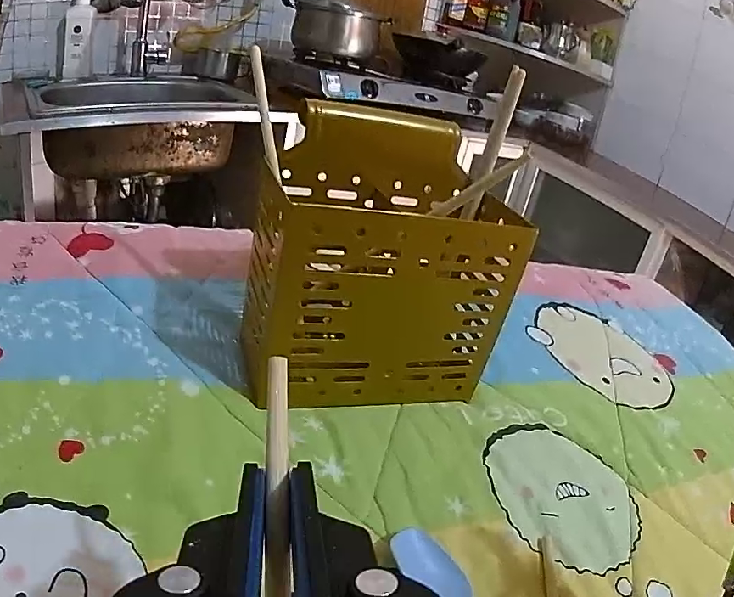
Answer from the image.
[request] Is the distance from the camera to pixel (501, 419) smaller than the distance from the camera to pixel (159, 37)?
Options: No | Yes
[reply] Yes
[request] State how much farther from the camera pixel (394, 89) is than pixel (447, 498).
Options: 4884 mm | 10495 mm | 1058 mm | 2273 mm
[reply] 1058 mm
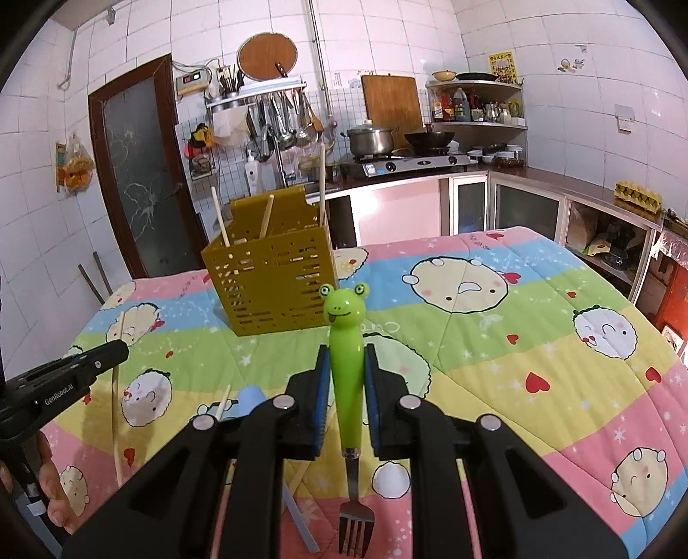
[request] Is the distance from the camera to pixel (187, 268) smaller than the distance from the camera to pixel (557, 263)?
Options: Yes | No
[reply] No
[request] State how much farther from the camera pixel (180, 326) is than pixel (164, 415).
Options: 287 mm | 145 mm
[reply] 145 mm
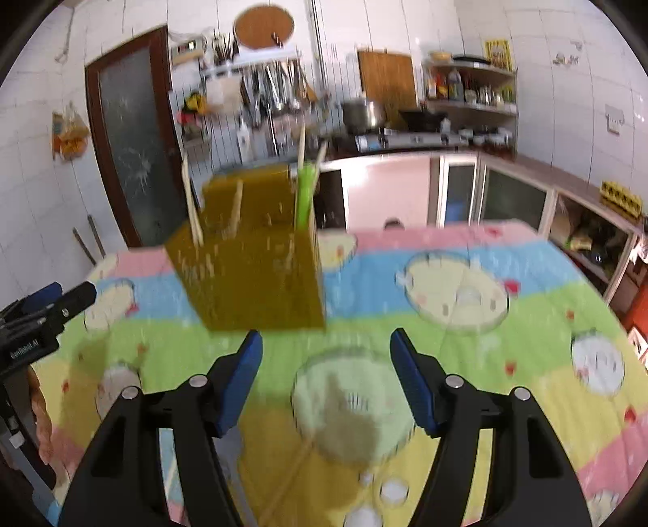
[request] Is the distance from the camera to pixel (409, 221) smaller than the distance from the camera to pixel (177, 256)?
Options: Yes | No
[reply] No
[request] State how much farther from the camera pixel (282, 146) is than pixel (272, 362).
Options: 270 mm | 554 mm | 1138 mm
[reply] 1138 mm
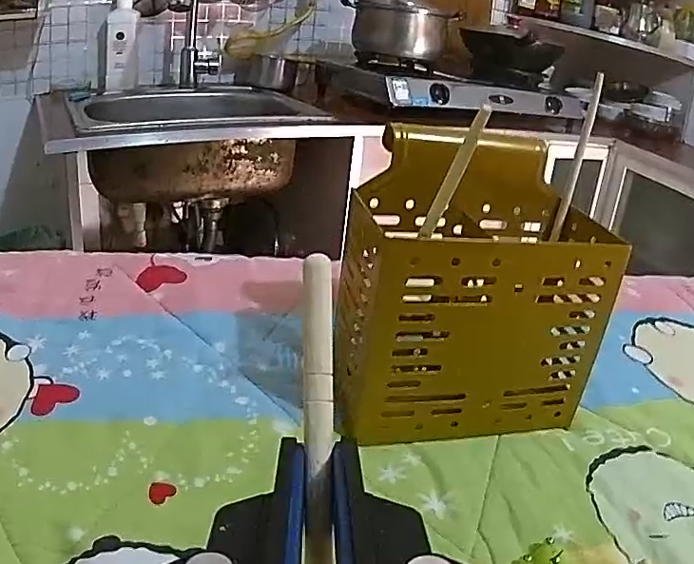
[request] Is the distance from the camera to pixel (50, 272) smaller than the distance from the camera to pixel (143, 24)?
Options: No | Yes
[reply] Yes
[request] State how much farther from the camera pixel (55, 230) is than pixel (253, 290).
Options: 1026 mm | 3708 mm | 7049 mm | 1951 mm
[reply] 1026 mm
